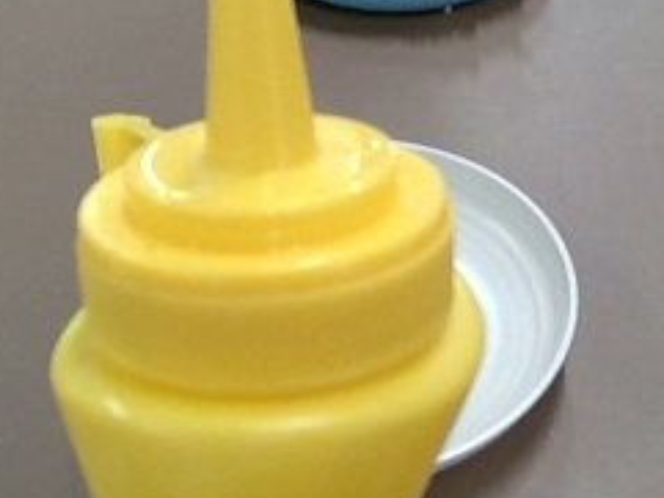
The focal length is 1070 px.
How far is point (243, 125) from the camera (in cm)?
9.8
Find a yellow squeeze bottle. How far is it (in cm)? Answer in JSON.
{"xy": [265, 342], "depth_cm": 9.3}
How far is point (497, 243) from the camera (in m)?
0.477
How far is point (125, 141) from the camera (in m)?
0.161
